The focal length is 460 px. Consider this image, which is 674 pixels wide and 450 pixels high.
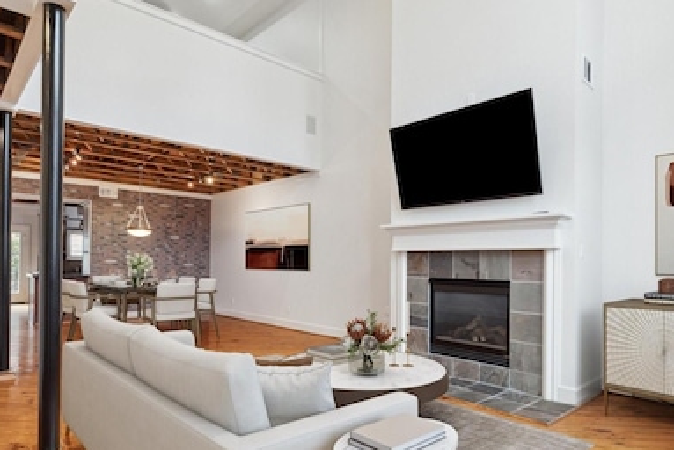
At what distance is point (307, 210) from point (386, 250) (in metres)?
1.73

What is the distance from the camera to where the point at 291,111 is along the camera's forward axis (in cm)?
660

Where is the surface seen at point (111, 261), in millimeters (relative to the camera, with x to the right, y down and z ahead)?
(-4554, 754, 9293)

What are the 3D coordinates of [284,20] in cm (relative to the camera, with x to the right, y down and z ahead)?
(-87, -332, 785)

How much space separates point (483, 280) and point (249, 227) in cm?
541

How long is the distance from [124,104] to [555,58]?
4138 mm

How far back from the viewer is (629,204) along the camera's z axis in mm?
3936

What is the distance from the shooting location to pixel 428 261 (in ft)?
15.1

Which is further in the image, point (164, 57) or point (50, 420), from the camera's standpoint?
point (164, 57)

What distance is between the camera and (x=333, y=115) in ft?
22.2

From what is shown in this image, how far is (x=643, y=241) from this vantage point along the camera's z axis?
3839 millimetres

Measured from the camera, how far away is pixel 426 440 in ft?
4.32

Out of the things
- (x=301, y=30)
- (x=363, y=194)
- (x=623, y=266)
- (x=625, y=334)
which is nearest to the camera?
(x=625, y=334)

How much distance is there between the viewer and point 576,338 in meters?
3.61

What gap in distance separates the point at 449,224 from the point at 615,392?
198 cm

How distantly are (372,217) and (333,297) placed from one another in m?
1.36

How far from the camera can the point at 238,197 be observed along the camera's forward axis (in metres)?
9.11

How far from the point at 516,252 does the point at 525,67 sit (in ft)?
5.09

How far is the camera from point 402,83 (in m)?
4.97

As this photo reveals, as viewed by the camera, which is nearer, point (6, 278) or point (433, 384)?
point (433, 384)

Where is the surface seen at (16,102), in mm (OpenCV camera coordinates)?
(-2843, -1070, 4181)

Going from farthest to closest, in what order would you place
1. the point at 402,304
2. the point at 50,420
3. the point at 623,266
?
the point at 402,304 > the point at 623,266 > the point at 50,420

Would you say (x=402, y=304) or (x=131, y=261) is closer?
(x=402, y=304)
